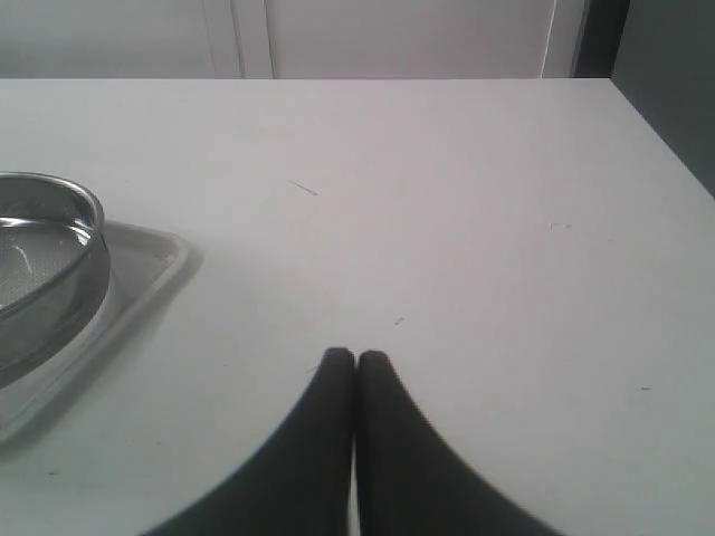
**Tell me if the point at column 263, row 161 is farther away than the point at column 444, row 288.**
yep

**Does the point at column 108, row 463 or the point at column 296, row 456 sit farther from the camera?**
the point at column 108, row 463

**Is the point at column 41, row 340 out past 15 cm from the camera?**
yep

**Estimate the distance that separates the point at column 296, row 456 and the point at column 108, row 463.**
about 24.4 cm

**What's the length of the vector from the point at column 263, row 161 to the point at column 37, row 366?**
about 27.7 cm

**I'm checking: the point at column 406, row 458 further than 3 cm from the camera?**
yep

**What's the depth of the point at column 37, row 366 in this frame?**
about 31.3 cm

